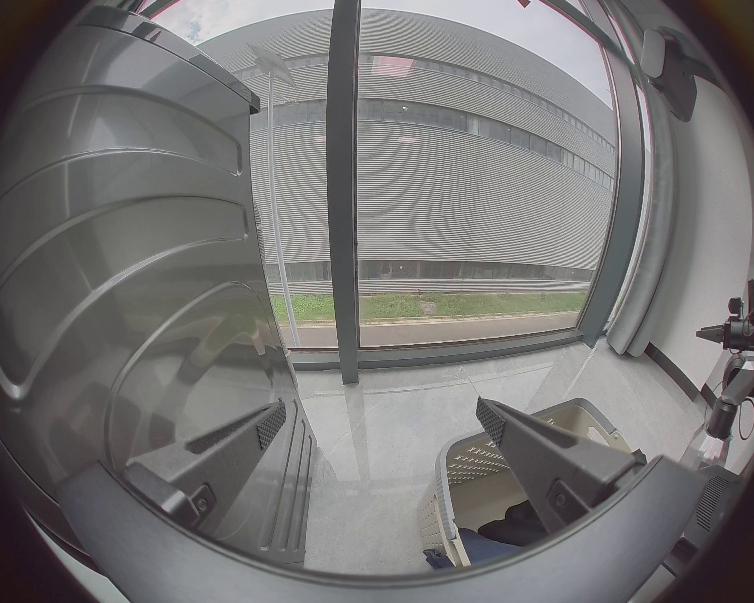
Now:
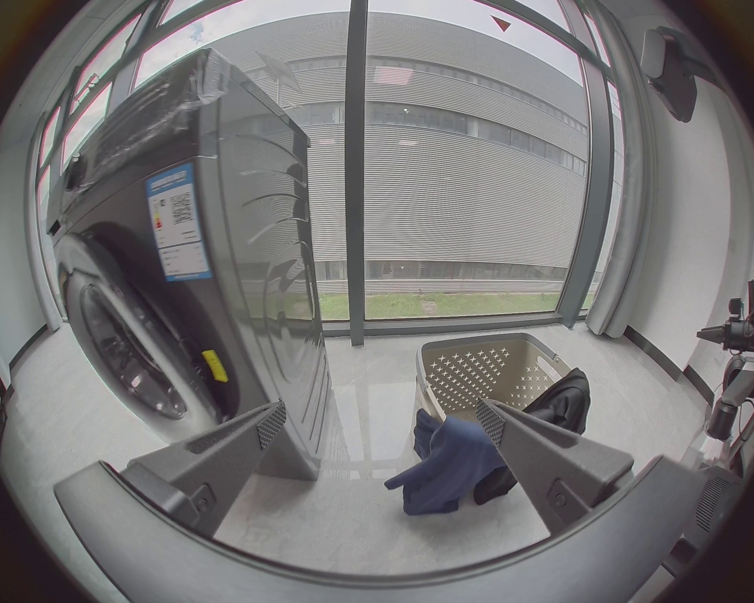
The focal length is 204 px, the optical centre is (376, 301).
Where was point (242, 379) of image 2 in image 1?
out of view
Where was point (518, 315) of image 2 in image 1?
[538, 335]
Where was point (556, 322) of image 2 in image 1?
[577, 340]
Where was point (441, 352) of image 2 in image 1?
[471, 444]
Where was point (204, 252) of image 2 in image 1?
out of view
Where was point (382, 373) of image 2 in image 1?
[381, 425]
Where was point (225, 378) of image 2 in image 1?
out of view
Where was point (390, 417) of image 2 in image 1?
[391, 489]
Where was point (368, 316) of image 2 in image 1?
[363, 343]
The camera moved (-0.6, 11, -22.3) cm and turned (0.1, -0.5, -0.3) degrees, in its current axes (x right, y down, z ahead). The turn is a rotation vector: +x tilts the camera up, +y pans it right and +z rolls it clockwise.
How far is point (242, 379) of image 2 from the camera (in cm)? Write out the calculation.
Same point in image 1: out of view, so can't triangulate
Depth ≈ 23.0 cm
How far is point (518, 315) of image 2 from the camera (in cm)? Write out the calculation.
Same point in image 1: (538, 335)
Lens distortion: too large to triangulate
Depth ≈ 118.9 cm
